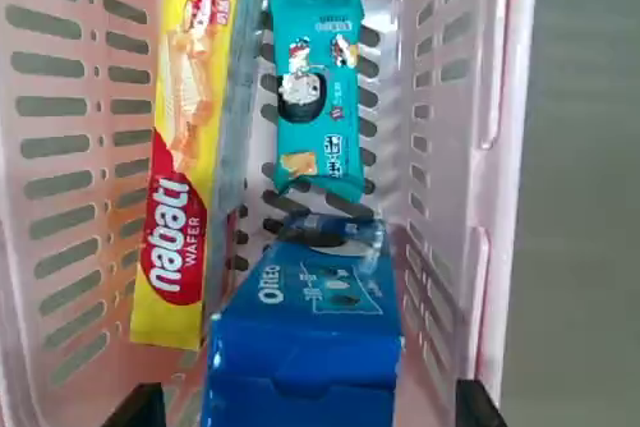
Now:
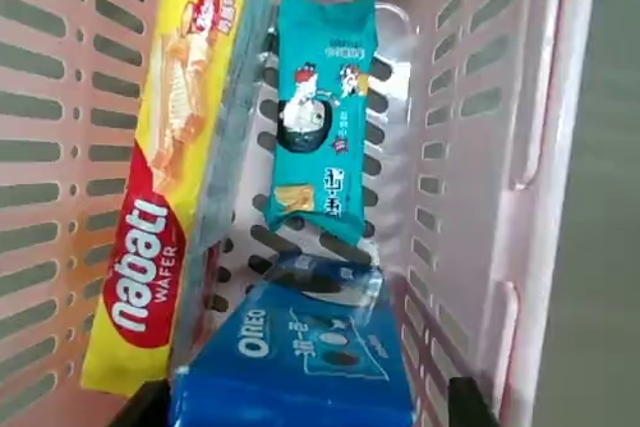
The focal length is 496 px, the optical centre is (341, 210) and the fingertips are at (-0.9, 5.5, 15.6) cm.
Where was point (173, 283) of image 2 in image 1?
[199, 248]
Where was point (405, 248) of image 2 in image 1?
[404, 201]
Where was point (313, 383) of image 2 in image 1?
[321, 320]
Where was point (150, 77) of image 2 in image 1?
[160, 69]
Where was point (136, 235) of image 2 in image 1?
[163, 210]
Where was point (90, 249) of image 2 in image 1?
[123, 224]
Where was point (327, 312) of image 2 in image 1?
[333, 263]
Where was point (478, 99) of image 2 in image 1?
[452, 67]
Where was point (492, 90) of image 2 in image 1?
[461, 60]
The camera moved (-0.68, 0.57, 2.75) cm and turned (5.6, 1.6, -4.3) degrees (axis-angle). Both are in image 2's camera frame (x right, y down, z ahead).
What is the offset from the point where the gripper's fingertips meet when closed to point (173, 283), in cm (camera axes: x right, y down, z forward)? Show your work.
Same point in image 1: (199, 248)
Lens distortion: small
Corrected for the turn = (199, 248) rotated by (-5.6, -1.6, 4.3) degrees = (178, 286)
Shift in x = 178 - 173 = 5 px, too small to triangulate
Estimated depth ≈ 20.2 cm
Right of the camera = (x - centre x) × depth / focal length = (173 - 341) × 20.2 / 496 = -6.8 cm
Down from the camera = (y - centre y) × depth / focal length = (283 - 210) × 20.2 / 496 = 3.0 cm
From the fingertips = (right, down, depth) - fingertips = (-6.8, 3.0, 20.2) - (-0.9, 5.5, 15.6) = (-5.9, -2.5, 4.6) cm
Between the fingers? no
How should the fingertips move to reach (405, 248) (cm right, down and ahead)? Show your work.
Same point in image 1: (404, 201)
Lens distortion: small
Corrected for the turn = (404, 201) rotated by (-5.6, -1.6, 4.3) degrees = (389, 254)
Shift in x = 389 - 405 = -16 px
Pixels from centre = 389 - 341 = 48 px
Depth = (focal length × move right - pixels from centre × move ahead) / shift = (496 × (-0.68) - 48 × 2.75) / (-16) = (-337.28 - 132) / (-16) = -469.28 / (-16) = 29.3 cm
Right of the camera = (x - centre x) × depth / focal length = (405 - 341) × 29.3 / 496 = 3.8 cm
Down from the camera = (y - centre y) × depth / focal length = (248 - 210) × 29.3 / 496 = 2.2 cm
From the fingertips = (right, down, depth) - fingertips = (3.8, 2.2, 29.3) - (-0.9, 5.5, 15.6) = (4.7, -3.3, 13.7) cm
Between the fingers? no
